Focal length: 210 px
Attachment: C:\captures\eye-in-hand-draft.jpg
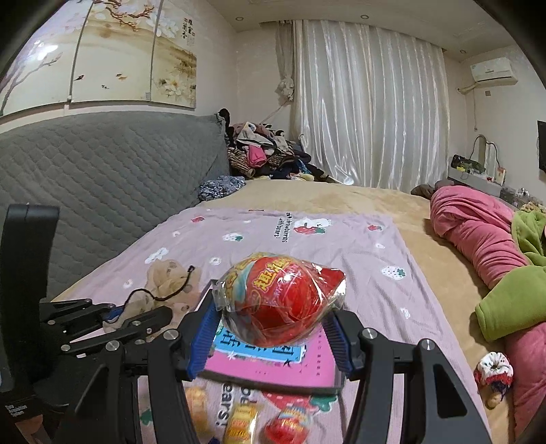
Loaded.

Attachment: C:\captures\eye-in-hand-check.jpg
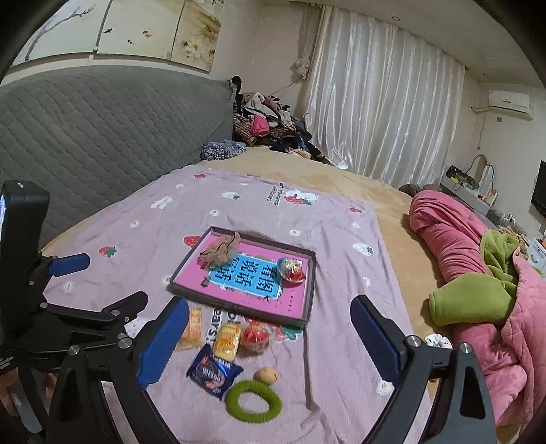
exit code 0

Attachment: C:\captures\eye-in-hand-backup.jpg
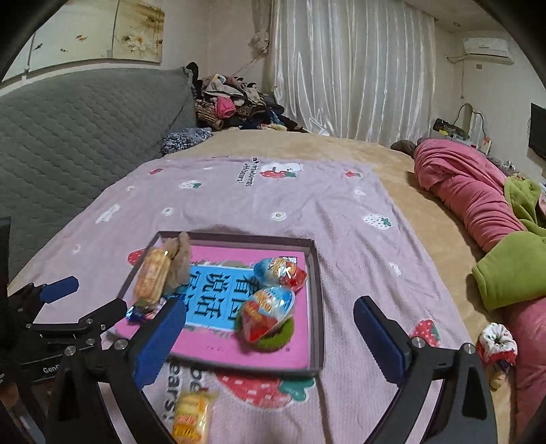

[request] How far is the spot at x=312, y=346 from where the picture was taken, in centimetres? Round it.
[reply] ~24 cm
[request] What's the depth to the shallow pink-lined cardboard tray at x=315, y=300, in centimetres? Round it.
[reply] ~29 cm
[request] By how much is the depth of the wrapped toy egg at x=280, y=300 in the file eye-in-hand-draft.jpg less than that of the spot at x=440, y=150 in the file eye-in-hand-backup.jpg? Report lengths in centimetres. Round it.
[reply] 44 cm
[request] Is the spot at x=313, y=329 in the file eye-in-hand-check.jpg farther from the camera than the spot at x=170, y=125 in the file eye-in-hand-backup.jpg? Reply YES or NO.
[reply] NO
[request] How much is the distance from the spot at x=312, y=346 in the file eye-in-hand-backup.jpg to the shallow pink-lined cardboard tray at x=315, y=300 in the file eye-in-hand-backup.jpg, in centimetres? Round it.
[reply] ~7 cm
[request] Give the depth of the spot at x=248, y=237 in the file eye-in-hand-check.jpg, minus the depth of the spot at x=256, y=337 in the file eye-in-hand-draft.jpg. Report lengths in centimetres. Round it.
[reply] 49 cm
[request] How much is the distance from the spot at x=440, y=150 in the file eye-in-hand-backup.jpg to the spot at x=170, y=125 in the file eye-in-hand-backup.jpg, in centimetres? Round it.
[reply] ~142 cm
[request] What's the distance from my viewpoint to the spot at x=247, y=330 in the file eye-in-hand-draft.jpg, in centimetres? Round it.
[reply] ~9 cm
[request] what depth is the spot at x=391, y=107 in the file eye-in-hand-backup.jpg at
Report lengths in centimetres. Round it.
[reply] ~191 cm
